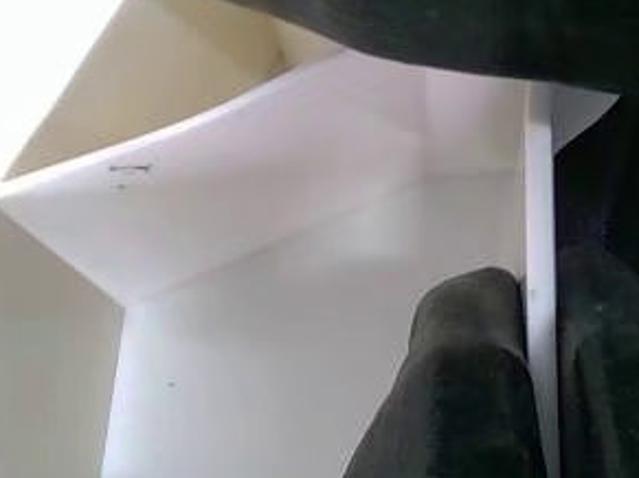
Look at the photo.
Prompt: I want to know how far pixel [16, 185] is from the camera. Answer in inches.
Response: Approx. 5.6 inches.

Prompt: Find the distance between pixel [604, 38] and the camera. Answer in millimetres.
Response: Approx. 59 millimetres.

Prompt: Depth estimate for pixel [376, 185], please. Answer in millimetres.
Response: Approx. 153 millimetres.

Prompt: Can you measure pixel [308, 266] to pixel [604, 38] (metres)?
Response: Approx. 0.098 metres.

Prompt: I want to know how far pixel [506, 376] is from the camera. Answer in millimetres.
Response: Approx. 67 millimetres.

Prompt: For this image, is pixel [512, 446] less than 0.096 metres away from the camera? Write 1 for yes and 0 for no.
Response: 1

